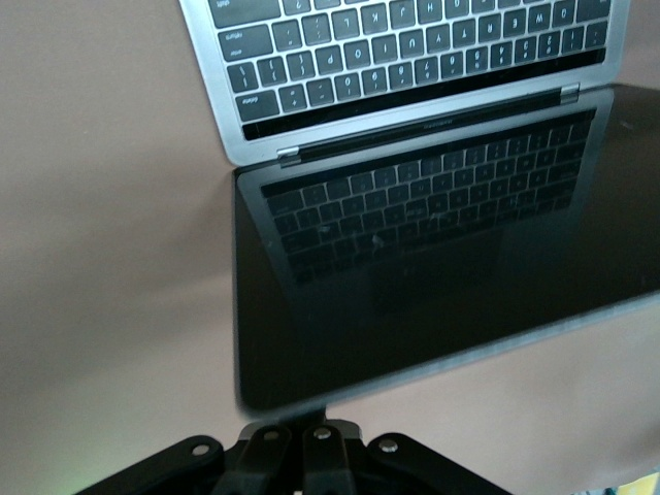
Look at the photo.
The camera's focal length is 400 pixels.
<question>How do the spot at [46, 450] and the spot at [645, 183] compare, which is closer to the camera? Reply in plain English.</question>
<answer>Between the spot at [645, 183] and the spot at [46, 450], the nearer to the camera turns out to be the spot at [645, 183].</answer>
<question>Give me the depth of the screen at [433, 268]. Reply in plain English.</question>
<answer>The screen at [433, 268] sits 14.8 cm from the camera.</answer>
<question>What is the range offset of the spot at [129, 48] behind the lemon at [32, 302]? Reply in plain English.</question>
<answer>I don't see the lemon anywhere in the frame.</answer>
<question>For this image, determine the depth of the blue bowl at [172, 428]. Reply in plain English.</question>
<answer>I don't see any blue bowl in this image.</answer>
